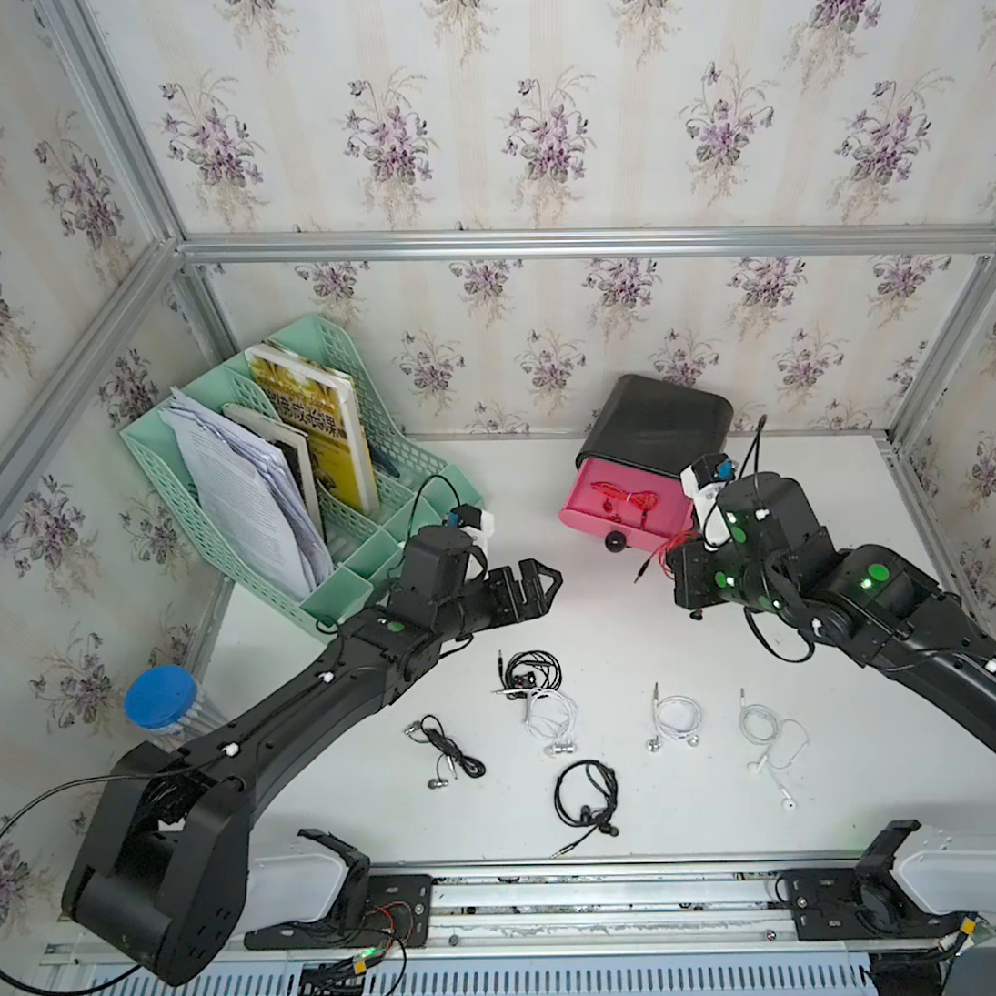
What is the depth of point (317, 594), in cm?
92.4
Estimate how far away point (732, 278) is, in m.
1.05
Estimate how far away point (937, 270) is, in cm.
102.6
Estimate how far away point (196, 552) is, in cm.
104.1
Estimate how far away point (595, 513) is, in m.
0.94
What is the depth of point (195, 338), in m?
1.05
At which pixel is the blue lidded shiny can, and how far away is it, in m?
(155, 698), 0.710 m
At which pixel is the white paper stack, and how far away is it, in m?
(242, 478), 0.848 m
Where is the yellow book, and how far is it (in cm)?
(320, 401), 93.3 cm
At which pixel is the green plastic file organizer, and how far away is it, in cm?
(414, 502), 102.7 cm
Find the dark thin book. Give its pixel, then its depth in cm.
(290, 442), 93.1 cm
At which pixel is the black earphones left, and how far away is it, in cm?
(429, 729), 87.9 cm
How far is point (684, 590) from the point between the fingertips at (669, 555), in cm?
11.2
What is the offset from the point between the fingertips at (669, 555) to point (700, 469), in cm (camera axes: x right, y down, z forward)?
1.5, -9.2, -10.0
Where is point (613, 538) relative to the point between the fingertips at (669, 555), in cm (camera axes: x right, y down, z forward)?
-5.0, -1.0, 16.6
